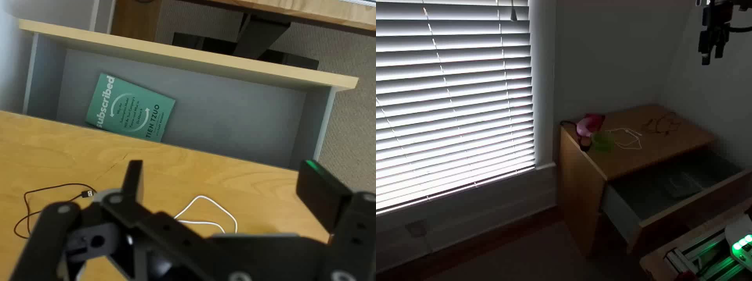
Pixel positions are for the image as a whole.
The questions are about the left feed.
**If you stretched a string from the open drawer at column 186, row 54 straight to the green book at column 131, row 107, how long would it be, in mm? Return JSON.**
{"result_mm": 250}

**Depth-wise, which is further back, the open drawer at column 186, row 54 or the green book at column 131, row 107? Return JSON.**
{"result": "green book"}

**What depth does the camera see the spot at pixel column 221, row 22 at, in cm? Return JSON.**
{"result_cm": 129.5}

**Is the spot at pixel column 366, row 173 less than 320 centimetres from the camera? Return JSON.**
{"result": true}

